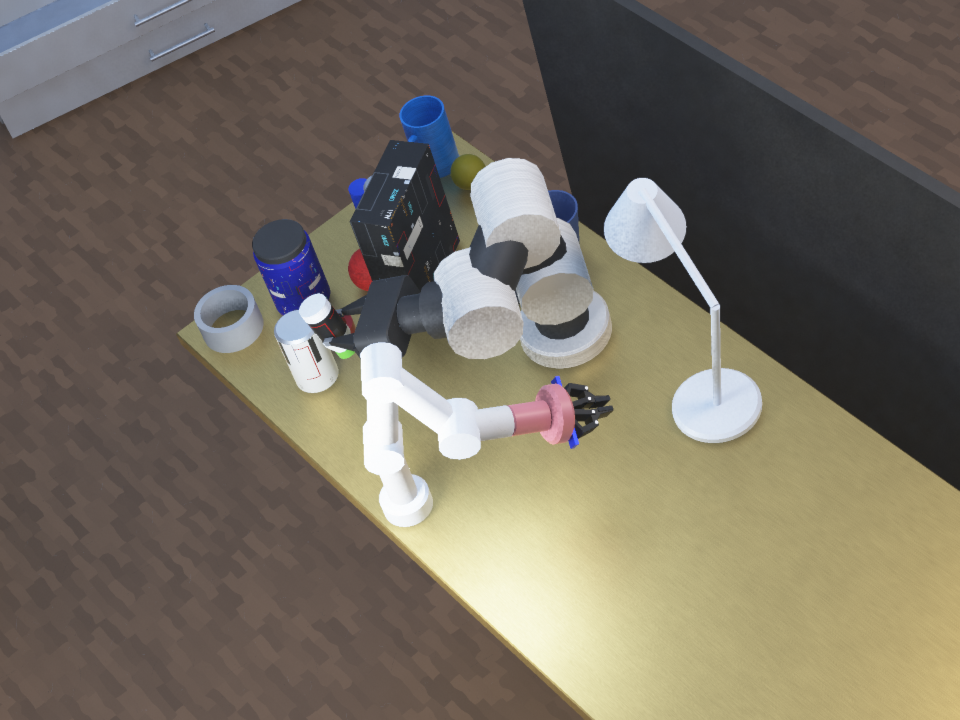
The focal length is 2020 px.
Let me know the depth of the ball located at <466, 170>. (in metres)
approximately 3.15 m
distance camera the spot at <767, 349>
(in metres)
approximately 3.36 m
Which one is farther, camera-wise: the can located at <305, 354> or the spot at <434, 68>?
the spot at <434, 68>
